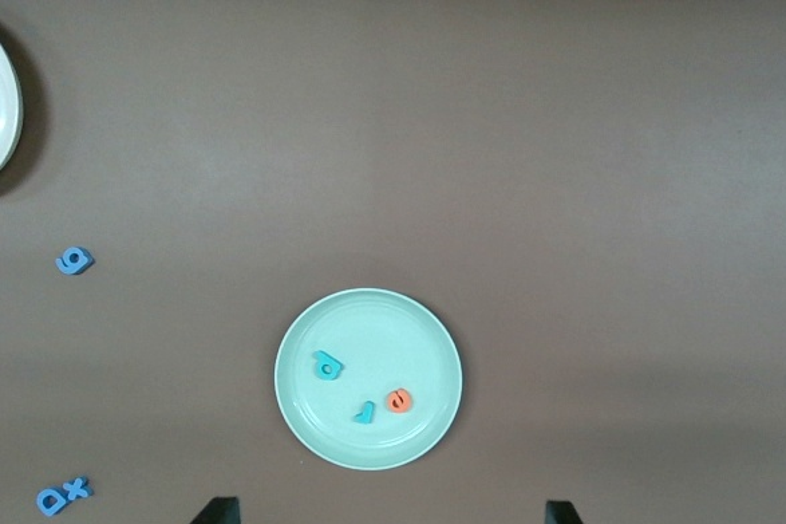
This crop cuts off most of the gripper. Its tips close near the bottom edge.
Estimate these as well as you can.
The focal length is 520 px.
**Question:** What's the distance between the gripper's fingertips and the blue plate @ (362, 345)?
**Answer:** 40.7 centimetres

